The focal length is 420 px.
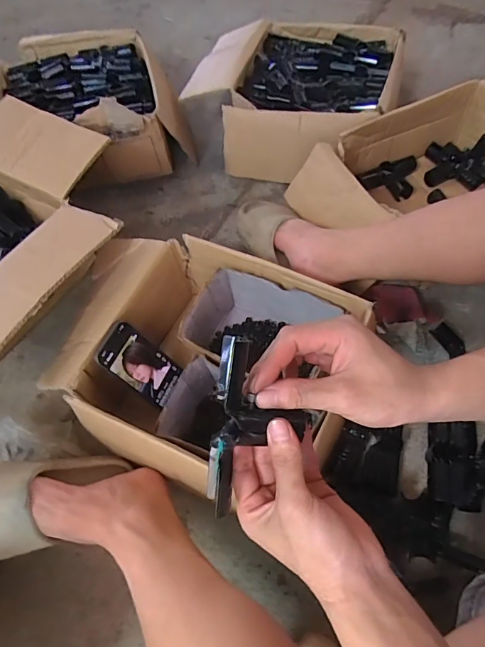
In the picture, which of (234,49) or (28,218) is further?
(234,49)

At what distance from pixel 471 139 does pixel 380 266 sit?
0.46m

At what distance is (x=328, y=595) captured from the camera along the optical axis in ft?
0.87

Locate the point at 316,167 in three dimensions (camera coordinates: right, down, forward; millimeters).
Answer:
(134, -269, 762)

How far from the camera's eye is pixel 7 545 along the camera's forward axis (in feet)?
1.59

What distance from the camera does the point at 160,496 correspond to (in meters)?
0.52

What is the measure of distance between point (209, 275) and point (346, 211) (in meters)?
0.26

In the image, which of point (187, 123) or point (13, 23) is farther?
point (13, 23)

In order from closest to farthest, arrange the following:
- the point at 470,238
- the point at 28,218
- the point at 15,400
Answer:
1. the point at 470,238
2. the point at 15,400
3. the point at 28,218

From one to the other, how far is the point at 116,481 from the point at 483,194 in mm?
576

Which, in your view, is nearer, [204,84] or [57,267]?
[57,267]

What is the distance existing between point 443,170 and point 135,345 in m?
0.70

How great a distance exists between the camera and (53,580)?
0.55 metres

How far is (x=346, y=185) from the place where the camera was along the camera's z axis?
2.361ft

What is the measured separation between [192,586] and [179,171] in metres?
0.81

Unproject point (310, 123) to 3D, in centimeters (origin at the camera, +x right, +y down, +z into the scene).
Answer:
(13.5, -37.7, 83.4)

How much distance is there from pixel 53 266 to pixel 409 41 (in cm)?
111.4

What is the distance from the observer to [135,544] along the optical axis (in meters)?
0.45

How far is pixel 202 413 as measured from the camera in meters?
0.64

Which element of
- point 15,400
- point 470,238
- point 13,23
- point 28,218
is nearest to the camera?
point 470,238

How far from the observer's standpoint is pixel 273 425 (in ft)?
0.97

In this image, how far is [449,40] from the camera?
1180 millimetres

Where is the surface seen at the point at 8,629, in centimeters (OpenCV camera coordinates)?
(-28.8, 38.3, 52.3)
